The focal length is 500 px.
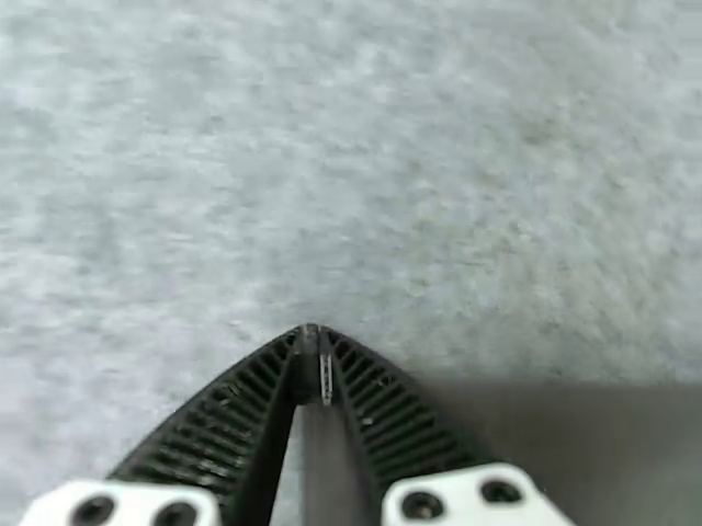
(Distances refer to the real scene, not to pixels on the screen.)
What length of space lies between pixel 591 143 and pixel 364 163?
0.059m

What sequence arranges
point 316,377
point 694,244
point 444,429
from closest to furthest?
point 444,429 → point 316,377 → point 694,244

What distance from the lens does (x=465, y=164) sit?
0.128 meters

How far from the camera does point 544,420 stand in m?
0.134

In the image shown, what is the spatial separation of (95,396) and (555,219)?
5.08 inches

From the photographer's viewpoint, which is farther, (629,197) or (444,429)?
(629,197)

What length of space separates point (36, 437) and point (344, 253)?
3.72 inches

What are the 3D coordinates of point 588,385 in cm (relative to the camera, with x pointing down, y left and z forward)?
(3.4, -6.7, 13.5)

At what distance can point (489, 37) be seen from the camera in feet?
0.406

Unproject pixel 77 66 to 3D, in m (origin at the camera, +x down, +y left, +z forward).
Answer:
(-0.046, 0.063, 0.121)

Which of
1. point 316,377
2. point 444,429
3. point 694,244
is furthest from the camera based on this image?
point 694,244

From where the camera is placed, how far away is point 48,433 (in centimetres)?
13.2

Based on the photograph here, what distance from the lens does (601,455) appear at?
5.36 inches

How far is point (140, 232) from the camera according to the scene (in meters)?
0.127

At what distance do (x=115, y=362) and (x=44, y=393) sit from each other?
20mm

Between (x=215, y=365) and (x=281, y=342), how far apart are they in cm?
2.8

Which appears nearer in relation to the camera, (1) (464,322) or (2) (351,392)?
(2) (351,392)

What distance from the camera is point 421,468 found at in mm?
80

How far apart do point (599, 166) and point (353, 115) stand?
0.065m

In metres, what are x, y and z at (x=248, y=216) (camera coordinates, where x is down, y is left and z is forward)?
(-0.011, 0.023, 0.128)

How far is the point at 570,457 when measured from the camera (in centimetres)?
13.6

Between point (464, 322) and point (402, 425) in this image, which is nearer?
point (402, 425)

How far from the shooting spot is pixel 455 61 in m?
0.124
